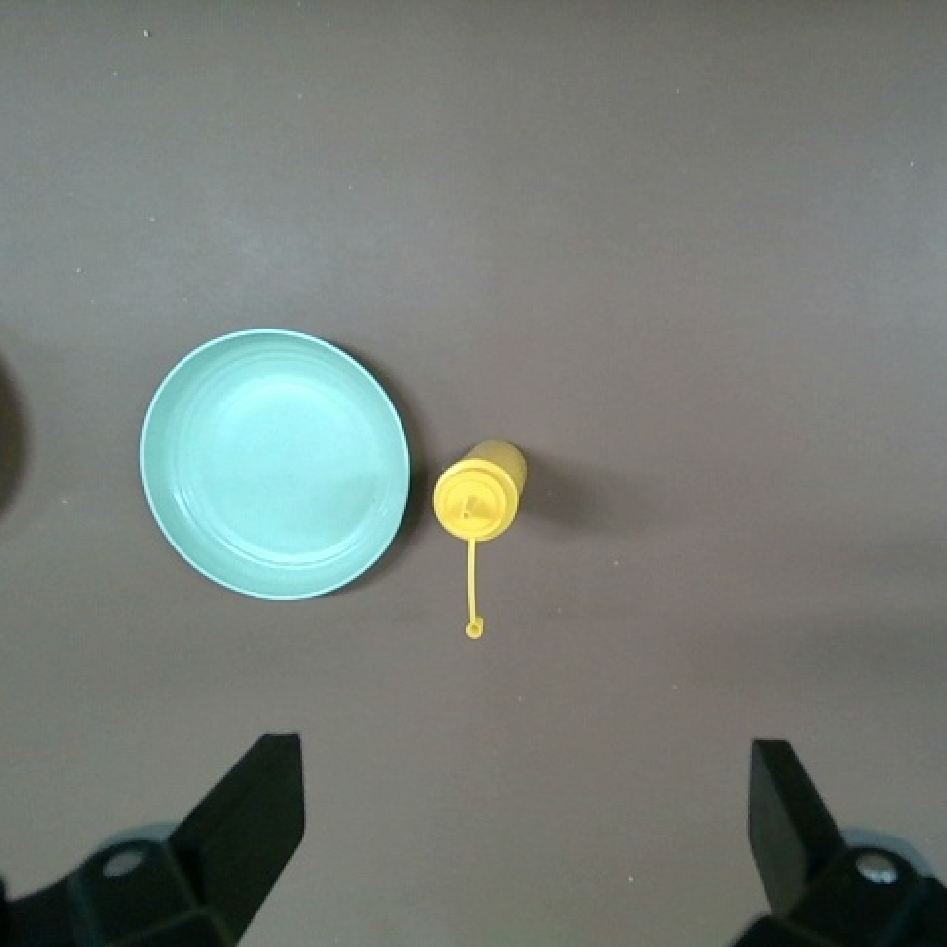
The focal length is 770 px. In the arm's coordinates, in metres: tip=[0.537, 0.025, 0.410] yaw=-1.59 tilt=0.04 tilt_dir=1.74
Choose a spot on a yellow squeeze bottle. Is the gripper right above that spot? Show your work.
Yellow squeeze bottle: pixel (480, 488)
Going straight down, the gripper lands at: (584, 488)
Gap right in the picture ≈ -0.053 m
Gap up in the picture ≈ 0.022 m
Picture right, in the arm's axes = (cos(yaw), sin(yaw)) = (cos(-1.59), sin(-1.59)) = (-0.019, -1.000)
Picture up, in the arm's axes = (-sin(yaw), cos(yaw)) = (1.000, -0.019)
Move = gap right * picture right + gap up * picture up = -0.053 * (-0.019, -1.000) + 0.022 * (1.000, -0.019) = (0.023, 0.053) m
Goal = tip + move = (0.537, 0.025) + (0.023, 0.053) = (0.560, 0.078) m
Distance to move = sqrt(0.023^2 + 0.053^2) = 0.058 m
Lined up (within 0.02 m)? 0.058 >= 0.02, so no
